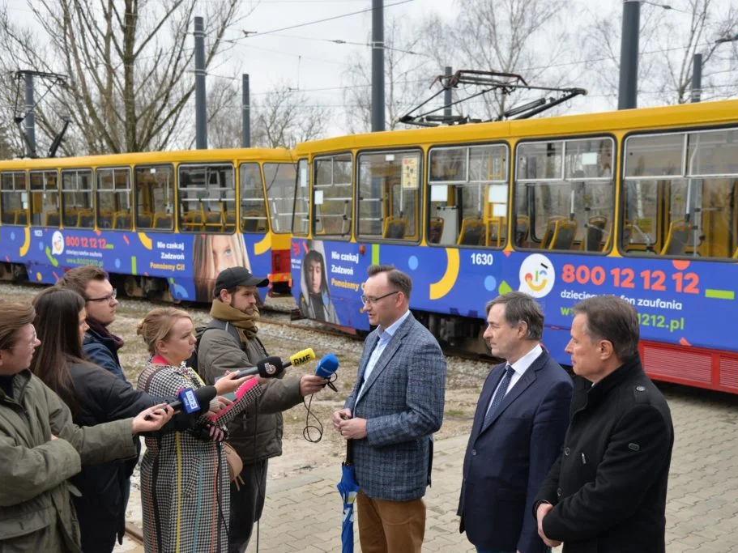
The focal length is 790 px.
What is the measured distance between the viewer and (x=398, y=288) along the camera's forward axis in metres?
3.55

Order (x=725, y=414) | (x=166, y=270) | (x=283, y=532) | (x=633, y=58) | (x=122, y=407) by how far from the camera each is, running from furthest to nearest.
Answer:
(x=166, y=270) → (x=633, y=58) → (x=725, y=414) → (x=283, y=532) → (x=122, y=407)

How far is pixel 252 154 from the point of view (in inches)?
563

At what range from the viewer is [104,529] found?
3.16 meters

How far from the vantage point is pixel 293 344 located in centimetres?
1150

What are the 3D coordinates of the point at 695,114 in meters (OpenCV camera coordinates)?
(3.13, -1.55, 7.51)

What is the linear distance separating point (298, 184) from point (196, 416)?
9.66 meters

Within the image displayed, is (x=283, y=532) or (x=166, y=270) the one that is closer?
(x=283, y=532)

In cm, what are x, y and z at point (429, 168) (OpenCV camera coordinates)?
(78, -138, 1006)

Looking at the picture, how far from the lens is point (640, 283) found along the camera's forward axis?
316 inches

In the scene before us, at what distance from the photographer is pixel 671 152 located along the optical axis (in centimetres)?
775

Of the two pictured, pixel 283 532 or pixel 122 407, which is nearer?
pixel 122 407

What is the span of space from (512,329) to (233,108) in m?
44.6

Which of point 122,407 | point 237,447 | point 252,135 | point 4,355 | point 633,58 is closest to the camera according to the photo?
point 4,355

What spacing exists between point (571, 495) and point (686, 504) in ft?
9.71

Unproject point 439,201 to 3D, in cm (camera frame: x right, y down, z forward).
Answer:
(90, -96, 1003)

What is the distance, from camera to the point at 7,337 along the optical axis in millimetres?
2648

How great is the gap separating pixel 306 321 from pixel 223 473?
1070 cm

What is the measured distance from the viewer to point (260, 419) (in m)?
3.83

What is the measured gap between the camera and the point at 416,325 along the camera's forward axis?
3559mm

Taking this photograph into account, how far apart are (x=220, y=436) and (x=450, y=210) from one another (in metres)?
6.99

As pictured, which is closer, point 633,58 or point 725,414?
point 725,414

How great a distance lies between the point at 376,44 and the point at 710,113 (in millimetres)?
7549
